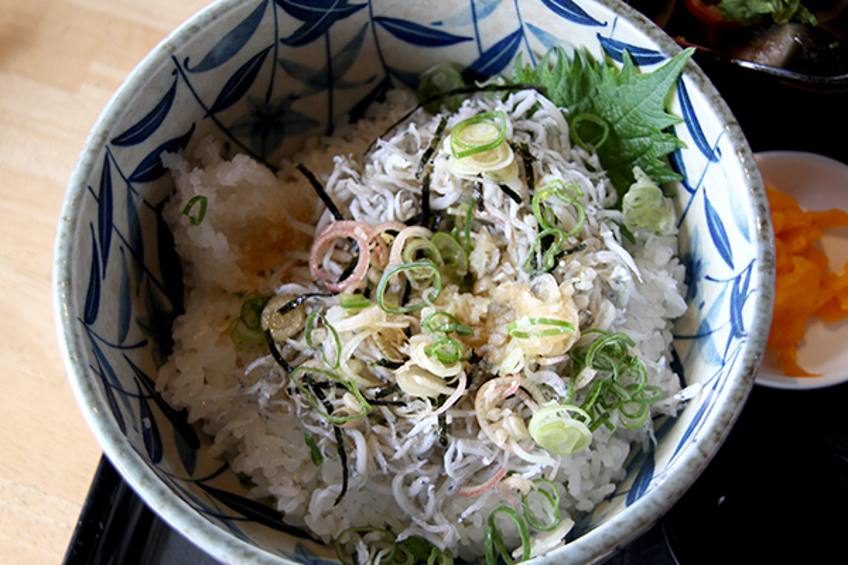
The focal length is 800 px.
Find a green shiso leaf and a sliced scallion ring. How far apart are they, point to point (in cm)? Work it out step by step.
Green shiso leaf: at (615, 108), depth ≈ 18.2 cm
Sliced scallion ring: at (539, 328), depth ≈ 16.0 cm
Offset in the image plane ≈ 5.3 cm
Depth offset = 18.2 − 16.0 = 2.2 cm
Distance = √(offset in the image plane² + depth offset²) = √(5.3² + 2.2²) = 5.7 cm
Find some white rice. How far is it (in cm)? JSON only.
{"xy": [396, 438], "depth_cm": 16.9}
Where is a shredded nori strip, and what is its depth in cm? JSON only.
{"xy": [337, 435], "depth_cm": 16.8}
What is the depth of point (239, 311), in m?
0.183
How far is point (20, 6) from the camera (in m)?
0.223
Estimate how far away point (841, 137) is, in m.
0.229
